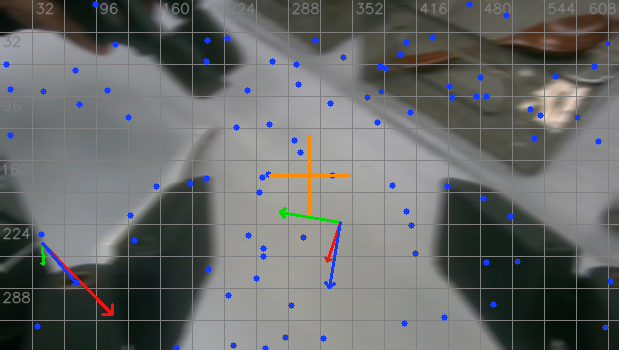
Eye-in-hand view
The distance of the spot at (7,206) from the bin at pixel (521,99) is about 131.1 cm.
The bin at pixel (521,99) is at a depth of 21.1 cm.
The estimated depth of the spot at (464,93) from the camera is 28.8 cm.
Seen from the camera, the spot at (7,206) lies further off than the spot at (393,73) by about 77.1 cm.
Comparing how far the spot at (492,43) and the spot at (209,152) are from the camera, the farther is the spot at (209,152).
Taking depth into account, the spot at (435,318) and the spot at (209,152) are 18.4 cm apart.
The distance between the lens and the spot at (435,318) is 19.8 cm.
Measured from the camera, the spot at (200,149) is 27.8 cm away.
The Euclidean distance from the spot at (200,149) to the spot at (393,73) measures 15.3 cm.
